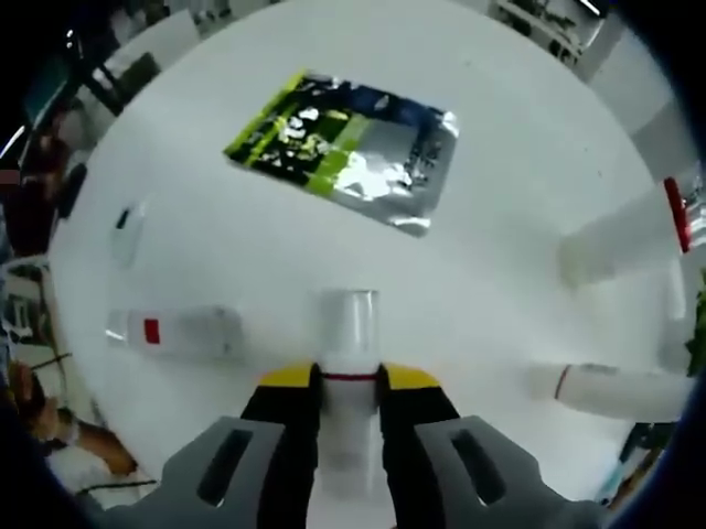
Give the depth of the surface at 416,349 relative to the camera. Measure in millimetres. 126 mm from the camera.
Give the depth of the surface at 513,316 relative to the camera. Measure in millimetres. 129 mm from the camera.
Give the depth of the surface at 181,278 relative to the camera. Measure in millimetres. 135 mm from the camera.
